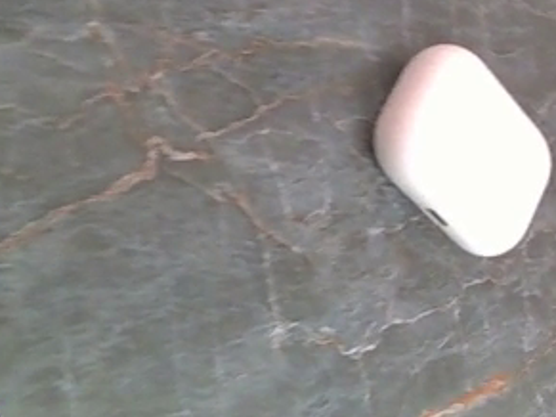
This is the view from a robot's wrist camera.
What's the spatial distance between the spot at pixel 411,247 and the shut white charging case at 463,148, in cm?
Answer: 3.3 cm.
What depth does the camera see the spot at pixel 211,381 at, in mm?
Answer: 177 mm.
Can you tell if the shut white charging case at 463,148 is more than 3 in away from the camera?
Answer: Yes.
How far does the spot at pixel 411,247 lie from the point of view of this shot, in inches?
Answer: 8.4 in.
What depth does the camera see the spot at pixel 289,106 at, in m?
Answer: 0.191 m.
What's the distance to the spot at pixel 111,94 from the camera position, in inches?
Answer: 6.5 in.
